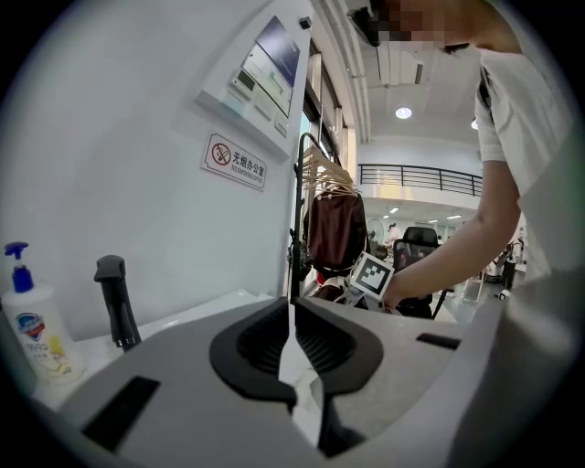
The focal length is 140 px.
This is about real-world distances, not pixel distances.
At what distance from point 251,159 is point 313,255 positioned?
1012 millimetres

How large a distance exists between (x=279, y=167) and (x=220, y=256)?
0.432 metres

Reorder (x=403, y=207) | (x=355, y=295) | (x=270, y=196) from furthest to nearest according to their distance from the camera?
1. (x=403, y=207)
2. (x=270, y=196)
3. (x=355, y=295)

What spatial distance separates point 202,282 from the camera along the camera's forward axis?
327 mm

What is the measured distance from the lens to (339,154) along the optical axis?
2671 millimetres

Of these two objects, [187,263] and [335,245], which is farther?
[335,245]

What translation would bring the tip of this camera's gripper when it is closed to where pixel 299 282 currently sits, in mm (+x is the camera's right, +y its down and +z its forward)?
(35, 198, 512)

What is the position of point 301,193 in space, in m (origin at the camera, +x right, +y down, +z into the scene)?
(0.050, -0.167, 0.616)

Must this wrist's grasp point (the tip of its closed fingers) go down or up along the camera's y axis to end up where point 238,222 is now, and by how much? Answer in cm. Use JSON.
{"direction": "up", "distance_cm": 7.7}

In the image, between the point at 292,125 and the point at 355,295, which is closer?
the point at 355,295

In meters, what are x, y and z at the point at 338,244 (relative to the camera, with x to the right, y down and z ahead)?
(0.411, 0.126, 1.126)

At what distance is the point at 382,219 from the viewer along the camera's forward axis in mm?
4935

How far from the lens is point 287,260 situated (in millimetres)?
647

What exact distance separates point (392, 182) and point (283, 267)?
555.3cm

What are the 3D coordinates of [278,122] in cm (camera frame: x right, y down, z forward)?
(-4.7, -43.1, 46.6)

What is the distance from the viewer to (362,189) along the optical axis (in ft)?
15.536

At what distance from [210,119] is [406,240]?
1724 millimetres

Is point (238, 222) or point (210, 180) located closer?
point (210, 180)

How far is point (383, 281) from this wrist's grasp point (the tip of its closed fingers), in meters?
0.192

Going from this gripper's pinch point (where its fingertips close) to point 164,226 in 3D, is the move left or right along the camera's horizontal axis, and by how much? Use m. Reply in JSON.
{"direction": "left", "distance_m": 0.285}

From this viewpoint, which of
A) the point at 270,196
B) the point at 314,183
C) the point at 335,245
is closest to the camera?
the point at 270,196

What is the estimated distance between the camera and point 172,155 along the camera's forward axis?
0.762 feet

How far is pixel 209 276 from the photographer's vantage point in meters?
0.348

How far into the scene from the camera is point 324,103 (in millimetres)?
2381

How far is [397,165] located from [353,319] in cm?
607.5

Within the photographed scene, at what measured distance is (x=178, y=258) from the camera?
27.3cm

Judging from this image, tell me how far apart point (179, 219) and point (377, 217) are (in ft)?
20.135
